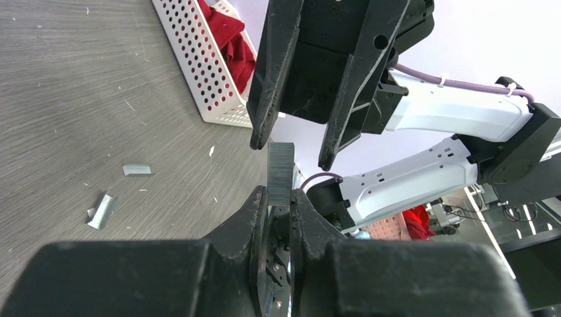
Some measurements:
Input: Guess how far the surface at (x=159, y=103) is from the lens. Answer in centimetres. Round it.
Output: Around 41 centimetres.
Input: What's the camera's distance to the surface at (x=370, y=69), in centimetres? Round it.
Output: Around 16 centimetres.
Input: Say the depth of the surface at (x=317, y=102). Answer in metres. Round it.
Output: Around 0.20 metres.
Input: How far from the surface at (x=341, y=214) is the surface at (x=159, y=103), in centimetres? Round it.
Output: Around 32 centimetres.
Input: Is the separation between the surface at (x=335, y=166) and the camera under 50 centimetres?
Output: No.
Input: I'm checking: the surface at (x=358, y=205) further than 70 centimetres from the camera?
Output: No.
